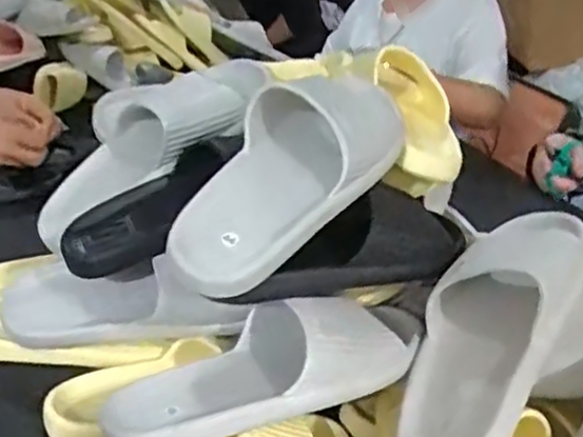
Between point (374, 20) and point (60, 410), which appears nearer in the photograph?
point (60, 410)

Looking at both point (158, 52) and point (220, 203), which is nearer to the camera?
point (220, 203)

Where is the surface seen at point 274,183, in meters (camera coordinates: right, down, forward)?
(-0.014, -0.028, 0.600)

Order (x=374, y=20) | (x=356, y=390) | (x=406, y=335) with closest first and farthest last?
(x=356, y=390)
(x=406, y=335)
(x=374, y=20)

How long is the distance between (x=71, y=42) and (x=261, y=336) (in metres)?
1.302

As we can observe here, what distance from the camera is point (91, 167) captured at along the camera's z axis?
776 millimetres

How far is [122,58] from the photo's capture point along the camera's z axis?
159.3 cm

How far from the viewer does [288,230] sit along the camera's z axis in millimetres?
561

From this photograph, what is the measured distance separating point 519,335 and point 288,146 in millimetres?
251

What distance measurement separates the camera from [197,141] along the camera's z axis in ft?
2.334

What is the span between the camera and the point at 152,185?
0.704m

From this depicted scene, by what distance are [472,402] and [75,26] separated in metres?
1.396

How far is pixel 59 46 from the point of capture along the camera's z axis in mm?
1733

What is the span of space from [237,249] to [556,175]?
64.0cm

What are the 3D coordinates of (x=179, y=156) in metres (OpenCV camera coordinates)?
(-0.108, -0.060, 0.715)

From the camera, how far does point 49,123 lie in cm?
101.5

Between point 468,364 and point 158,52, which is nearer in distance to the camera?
point 468,364

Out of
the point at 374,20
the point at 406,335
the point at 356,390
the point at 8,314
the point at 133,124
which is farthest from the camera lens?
the point at 374,20

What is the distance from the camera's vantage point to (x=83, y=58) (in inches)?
67.96

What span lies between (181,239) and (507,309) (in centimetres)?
26.9

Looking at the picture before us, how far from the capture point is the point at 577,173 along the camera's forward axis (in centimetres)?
104.7

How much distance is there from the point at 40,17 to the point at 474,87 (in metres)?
0.948

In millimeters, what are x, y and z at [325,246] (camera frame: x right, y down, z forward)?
(27, 23, 595)
